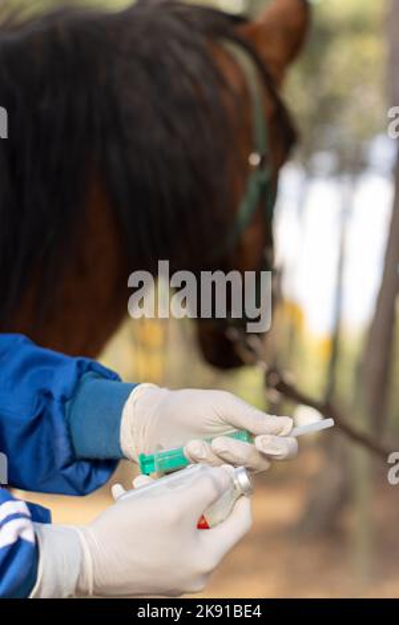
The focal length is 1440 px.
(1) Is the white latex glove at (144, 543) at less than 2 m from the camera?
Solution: yes
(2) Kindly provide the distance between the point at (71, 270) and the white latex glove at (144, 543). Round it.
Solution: It's about 0.8 m.
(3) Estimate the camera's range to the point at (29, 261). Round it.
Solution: The camera is 1.9 m from the point at (29, 261).
